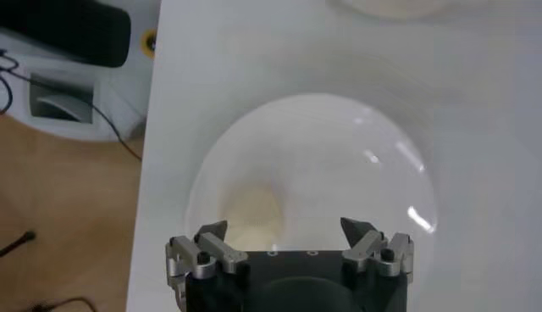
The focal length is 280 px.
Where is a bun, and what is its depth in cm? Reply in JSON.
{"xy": [252, 210], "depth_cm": 34.6}
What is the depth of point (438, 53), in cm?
37.9
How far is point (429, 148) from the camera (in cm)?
38.0
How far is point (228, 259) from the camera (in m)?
0.15
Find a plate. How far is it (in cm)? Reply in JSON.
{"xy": [339, 143], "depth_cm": 35.5}
